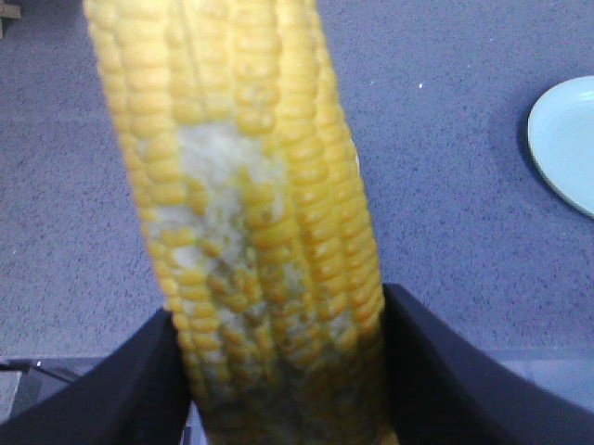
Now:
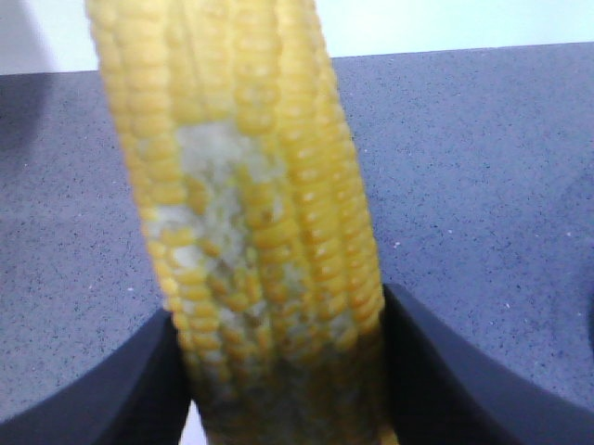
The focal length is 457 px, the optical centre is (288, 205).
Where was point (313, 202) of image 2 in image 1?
moved
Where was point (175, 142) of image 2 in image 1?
moved
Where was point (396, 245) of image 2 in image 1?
[371, 83]
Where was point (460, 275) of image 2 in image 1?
[419, 101]
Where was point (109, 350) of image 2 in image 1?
hidden
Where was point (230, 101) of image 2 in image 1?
moved
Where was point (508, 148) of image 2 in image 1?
[464, 18]
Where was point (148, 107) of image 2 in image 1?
moved
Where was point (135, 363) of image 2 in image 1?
on the gripper
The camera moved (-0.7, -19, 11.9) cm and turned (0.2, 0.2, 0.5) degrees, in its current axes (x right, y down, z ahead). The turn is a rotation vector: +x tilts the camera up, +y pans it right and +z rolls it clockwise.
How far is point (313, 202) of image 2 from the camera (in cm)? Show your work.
Same point in image 1: it moved, so can't triangulate
Depth ≈ 9.6 cm
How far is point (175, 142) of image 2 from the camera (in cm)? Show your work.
Same point in image 1: it moved, so can't triangulate
Depth ≈ 8.9 cm
